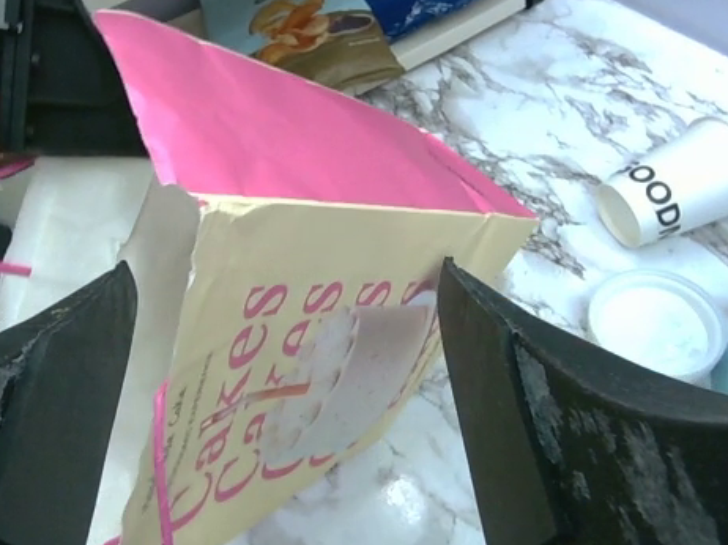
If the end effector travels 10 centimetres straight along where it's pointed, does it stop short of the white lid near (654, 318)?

yes

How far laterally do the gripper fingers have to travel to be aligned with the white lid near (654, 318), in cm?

right: 27.3 centimetres

